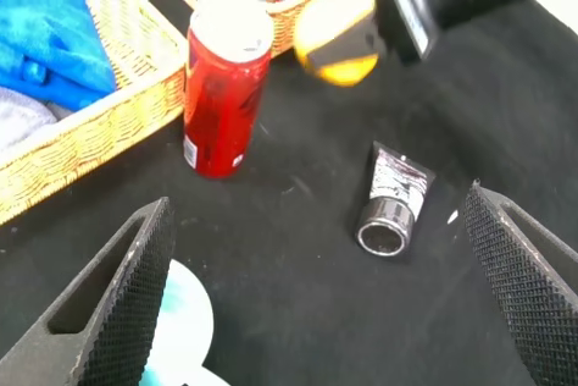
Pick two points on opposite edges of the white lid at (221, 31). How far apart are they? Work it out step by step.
Physical size ≈ 5.2 cm
Endpoints: (193, 31), (273, 31)
Size in pixels = 273 − 193 = 80 px
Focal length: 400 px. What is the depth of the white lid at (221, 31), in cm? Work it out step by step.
Depth = focal length × physical size / size in pixels = 400 × 5.2 / 80 = 26.0 cm
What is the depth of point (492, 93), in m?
0.524
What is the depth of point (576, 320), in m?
0.079
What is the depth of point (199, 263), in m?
0.324
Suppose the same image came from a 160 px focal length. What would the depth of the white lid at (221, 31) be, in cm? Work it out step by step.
Depth = focal length × physical size / size in pixels = 160 × 5.2 / 80 = 10.4 cm
